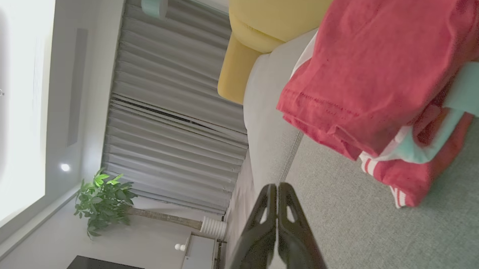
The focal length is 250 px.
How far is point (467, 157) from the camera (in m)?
0.14
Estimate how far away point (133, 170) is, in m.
3.82
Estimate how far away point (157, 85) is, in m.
3.41
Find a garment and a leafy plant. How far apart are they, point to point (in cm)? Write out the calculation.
Garment: pixel (413, 21), depth ≈ 13.2 cm
Leafy plant: pixel (103, 199), depth ≈ 300.7 cm
Offset across the image ≈ 222.0 cm
Depth offset = 300.7 - 13.2 = 287.5 cm
Total distance = √(offset across the image² + depth offset²) = √(222.0² + 287.5²) = 363.2 cm
